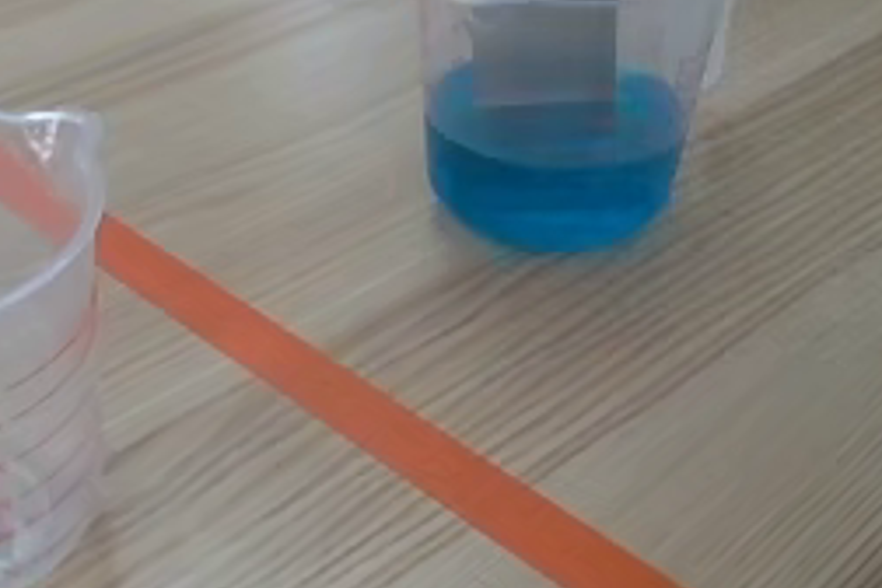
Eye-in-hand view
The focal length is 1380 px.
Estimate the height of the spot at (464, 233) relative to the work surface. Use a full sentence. Measured up from the work surface, the spot at (464, 233) is at 0.0 cm.
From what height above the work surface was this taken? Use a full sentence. The lens's height over the work surface is 22.5 cm.
